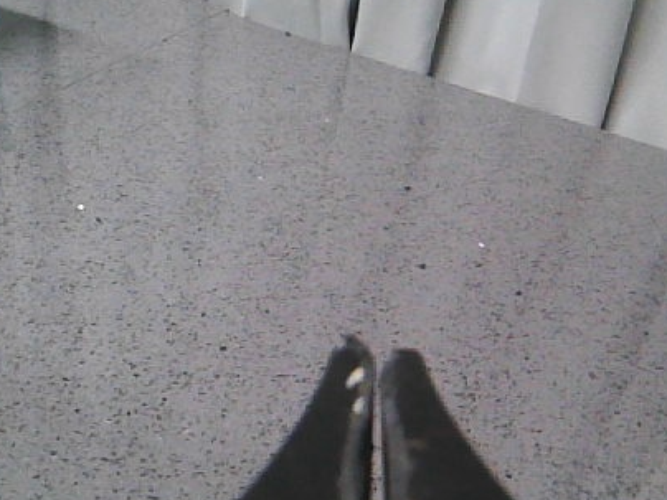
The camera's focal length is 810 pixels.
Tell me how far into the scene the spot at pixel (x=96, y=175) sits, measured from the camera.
Approximately 0.526m

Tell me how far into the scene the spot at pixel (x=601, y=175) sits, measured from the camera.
Approximately 0.636m

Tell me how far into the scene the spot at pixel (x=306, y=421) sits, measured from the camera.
Approximately 0.093m

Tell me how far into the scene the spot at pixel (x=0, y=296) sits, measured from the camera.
Approximately 0.423m

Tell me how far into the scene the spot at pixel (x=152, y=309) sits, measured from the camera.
Approximately 0.432m

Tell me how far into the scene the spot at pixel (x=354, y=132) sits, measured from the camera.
Approximately 0.629m

